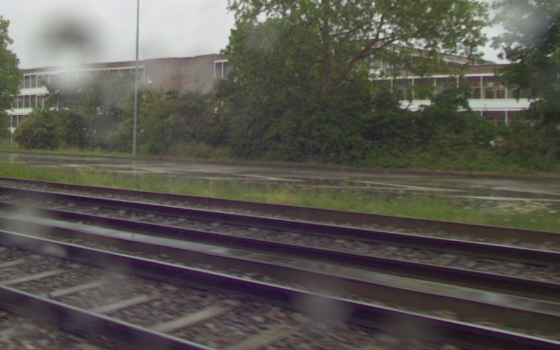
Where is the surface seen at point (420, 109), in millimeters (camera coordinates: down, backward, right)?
(-2805, -28511, 5924)

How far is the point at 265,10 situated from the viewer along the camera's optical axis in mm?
31582

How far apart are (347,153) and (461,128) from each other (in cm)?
494

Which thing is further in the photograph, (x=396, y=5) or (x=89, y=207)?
(x=396, y=5)

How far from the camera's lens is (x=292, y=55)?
98.5ft

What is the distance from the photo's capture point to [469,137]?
90.8 ft

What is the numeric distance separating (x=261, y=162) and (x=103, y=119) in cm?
2473

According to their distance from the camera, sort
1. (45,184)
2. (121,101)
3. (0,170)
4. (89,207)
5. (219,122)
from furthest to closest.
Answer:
1. (121,101)
2. (219,122)
3. (0,170)
4. (45,184)
5. (89,207)

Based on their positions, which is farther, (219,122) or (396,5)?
(219,122)

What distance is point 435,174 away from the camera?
2671 cm

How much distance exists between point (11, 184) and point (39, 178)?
821mm

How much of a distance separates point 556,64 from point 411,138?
6292 mm

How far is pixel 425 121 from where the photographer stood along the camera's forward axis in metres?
29.1

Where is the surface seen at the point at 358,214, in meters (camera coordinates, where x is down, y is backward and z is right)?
(0.54, -9.72, 1.11)

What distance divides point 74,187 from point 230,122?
803 inches

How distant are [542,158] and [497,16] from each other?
751 cm

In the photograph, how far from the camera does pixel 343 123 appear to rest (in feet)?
94.8

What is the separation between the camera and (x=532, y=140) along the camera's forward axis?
26452mm

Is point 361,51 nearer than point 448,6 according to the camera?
No

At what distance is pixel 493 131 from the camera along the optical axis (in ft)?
100

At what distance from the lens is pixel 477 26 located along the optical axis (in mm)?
26799

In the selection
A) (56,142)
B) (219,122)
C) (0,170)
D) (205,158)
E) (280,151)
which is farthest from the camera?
(56,142)

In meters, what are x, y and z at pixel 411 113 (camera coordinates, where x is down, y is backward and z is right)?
(-2.64, -28.63, 5.56)
